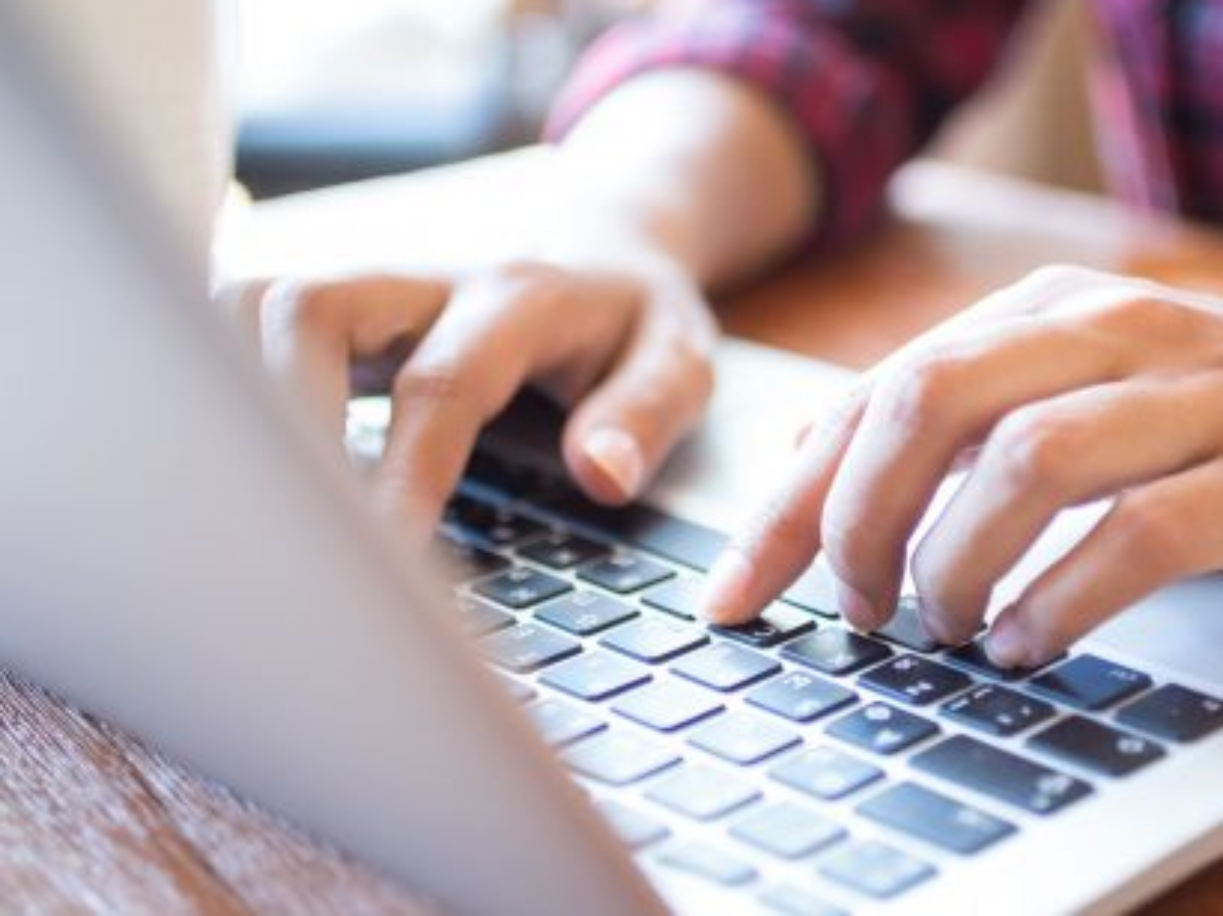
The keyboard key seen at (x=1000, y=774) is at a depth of 50 centimetres.
